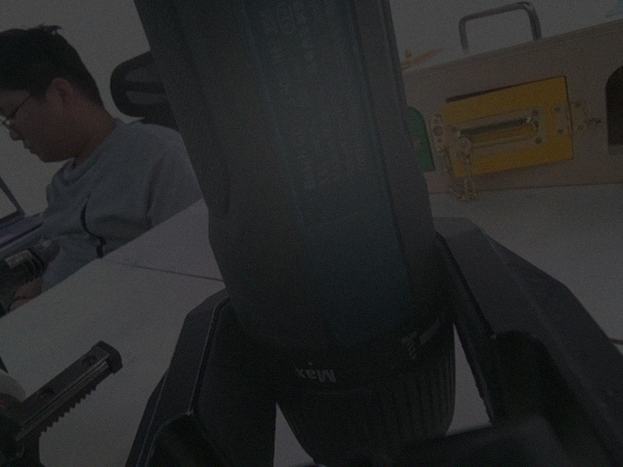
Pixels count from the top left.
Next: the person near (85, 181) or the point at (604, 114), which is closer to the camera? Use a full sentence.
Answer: Comparing the person near (85, 181) with the point at (604, 114), the nearer to the camera is the point at (604, 114).
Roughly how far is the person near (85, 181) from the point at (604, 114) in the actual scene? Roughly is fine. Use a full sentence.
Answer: The person near (85, 181) and the point at (604, 114) sit about 36in from each other.
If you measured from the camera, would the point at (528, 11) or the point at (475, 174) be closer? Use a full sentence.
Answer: Comparing the point at (528, 11) with the point at (475, 174), the nearer to the camera is the point at (528, 11).
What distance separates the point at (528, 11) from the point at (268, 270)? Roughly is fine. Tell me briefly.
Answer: Straight-line distance, the point at (528, 11) to the point at (268, 270): 15in.
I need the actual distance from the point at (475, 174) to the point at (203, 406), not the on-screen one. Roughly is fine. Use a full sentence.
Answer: From the point at (475, 174) to the point at (203, 406) it is 16in.
